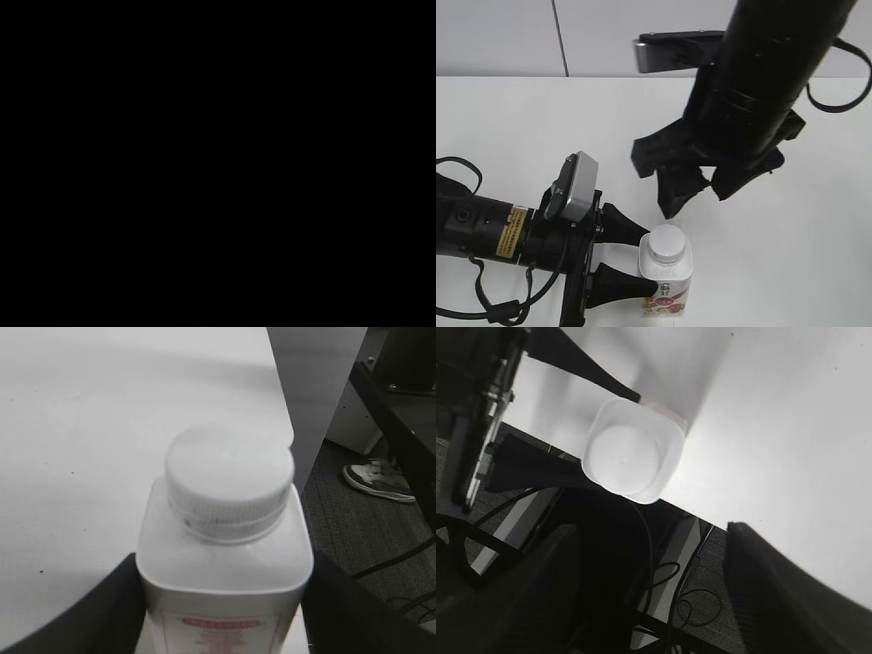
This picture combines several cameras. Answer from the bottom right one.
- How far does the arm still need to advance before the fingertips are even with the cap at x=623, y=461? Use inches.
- 3in in the pointing direction.
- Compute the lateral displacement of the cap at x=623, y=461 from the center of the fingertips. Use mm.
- About 14mm left.
